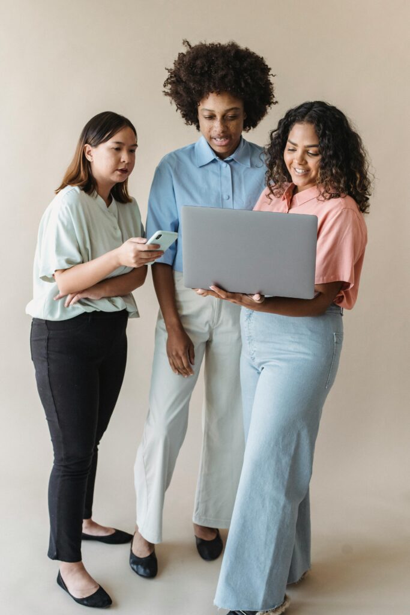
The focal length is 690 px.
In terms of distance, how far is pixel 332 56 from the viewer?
10.5ft

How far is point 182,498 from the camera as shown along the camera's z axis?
9.98 ft

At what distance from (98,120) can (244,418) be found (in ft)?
3.52

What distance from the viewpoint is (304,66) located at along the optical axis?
3207 millimetres

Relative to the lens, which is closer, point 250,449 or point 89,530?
point 250,449

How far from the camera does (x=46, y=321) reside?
2.11m

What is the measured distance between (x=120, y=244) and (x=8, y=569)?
1.23m

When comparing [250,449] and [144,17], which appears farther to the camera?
[144,17]

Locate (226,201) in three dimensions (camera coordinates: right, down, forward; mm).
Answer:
(73, -360, 2338)

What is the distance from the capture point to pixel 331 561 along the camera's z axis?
256 cm

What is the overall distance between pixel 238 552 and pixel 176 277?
924 mm

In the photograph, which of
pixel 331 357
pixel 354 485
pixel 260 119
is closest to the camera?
pixel 331 357

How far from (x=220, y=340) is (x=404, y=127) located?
1.52 metres

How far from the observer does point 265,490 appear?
2.01m

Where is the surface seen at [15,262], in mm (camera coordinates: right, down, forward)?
(-911, -216, 3316)

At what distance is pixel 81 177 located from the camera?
212 cm

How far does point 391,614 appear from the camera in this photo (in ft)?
7.37

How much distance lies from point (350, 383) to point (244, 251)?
5.86ft

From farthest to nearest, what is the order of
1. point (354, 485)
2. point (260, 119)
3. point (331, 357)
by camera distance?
point (354, 485)
point (260, 119)
point (331, 357)

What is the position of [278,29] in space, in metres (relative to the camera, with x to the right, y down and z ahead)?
(0.34, -1.30, 3.21)

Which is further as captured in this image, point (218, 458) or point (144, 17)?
point (144, 17)

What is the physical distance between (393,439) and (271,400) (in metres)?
1.58

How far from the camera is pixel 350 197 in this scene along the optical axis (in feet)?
6.38
